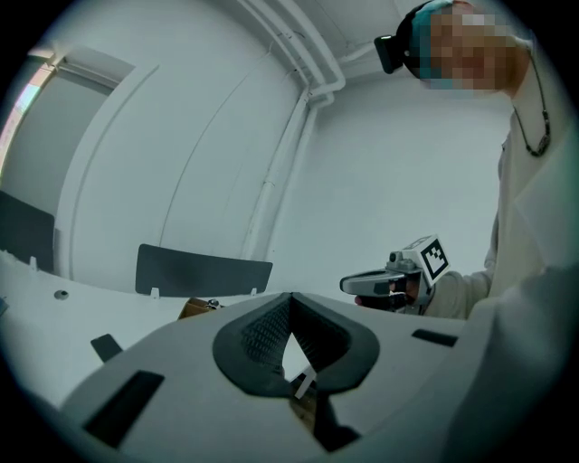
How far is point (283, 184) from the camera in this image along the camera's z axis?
1121 mm

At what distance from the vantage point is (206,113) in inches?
22.41

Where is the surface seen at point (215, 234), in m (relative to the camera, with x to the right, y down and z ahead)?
(-0.458, 0.030, 0.776)

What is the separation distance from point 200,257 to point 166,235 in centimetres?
22.3

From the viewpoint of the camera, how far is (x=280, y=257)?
1.173m

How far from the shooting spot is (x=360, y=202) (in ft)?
3.223

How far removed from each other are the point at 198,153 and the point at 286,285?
1133 millimetres

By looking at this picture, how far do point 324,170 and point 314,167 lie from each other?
11.3cm

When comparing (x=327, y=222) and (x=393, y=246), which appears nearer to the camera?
(x=393, y=246)

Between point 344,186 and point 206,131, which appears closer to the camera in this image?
point 206,131

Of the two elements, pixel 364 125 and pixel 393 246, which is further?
pixel 364 125

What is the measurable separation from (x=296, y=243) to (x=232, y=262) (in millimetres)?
572

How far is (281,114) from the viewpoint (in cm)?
98.5

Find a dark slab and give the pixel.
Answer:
(107, 345)

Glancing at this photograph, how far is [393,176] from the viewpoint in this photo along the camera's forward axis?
2.887ft

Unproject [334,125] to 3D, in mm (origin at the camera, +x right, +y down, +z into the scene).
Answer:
(486, -1165, 1263)

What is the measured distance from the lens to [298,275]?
108.7 centimetres

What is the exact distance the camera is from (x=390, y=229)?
83.2 cm
